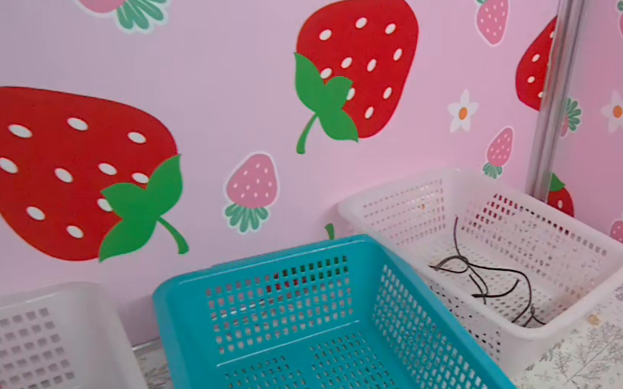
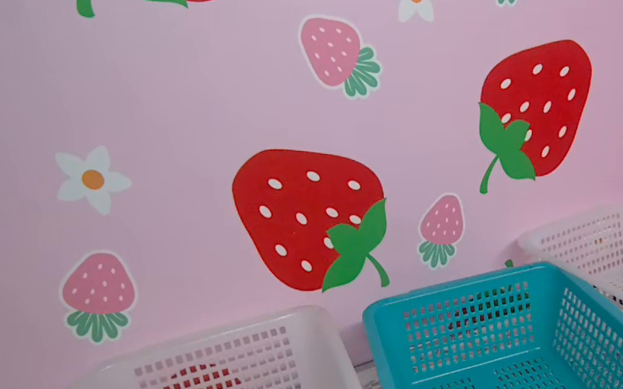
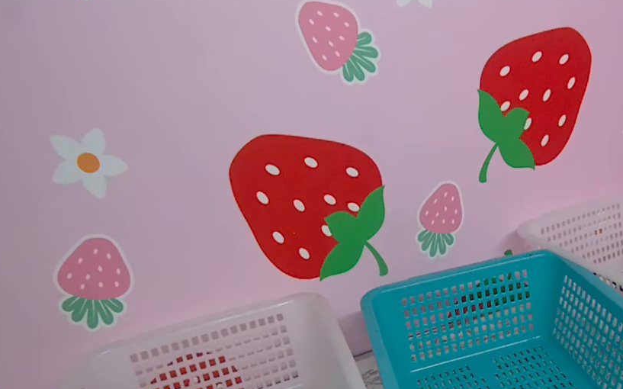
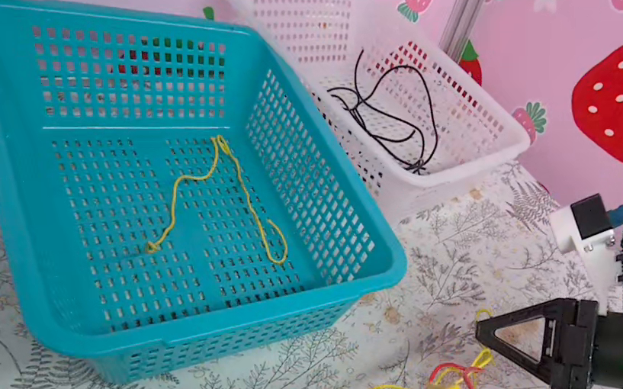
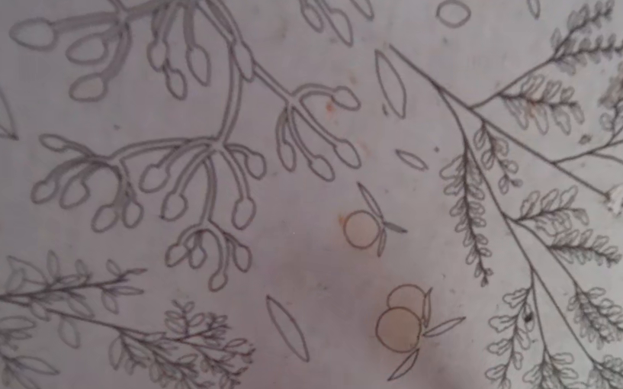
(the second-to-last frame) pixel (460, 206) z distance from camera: 69 centimetres
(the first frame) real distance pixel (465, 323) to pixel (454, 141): 35 centimetres
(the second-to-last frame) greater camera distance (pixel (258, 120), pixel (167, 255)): pixel (258, 120)
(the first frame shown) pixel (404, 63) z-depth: 73 centimetres
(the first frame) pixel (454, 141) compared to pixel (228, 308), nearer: pixel (228, 308)
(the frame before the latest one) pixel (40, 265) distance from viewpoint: 38 centimetres
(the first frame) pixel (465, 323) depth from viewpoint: 55 centimetres
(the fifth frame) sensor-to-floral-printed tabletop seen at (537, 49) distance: 10 centimetres
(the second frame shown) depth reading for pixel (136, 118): 60 centimetres
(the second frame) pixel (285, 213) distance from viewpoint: 65 centimetres
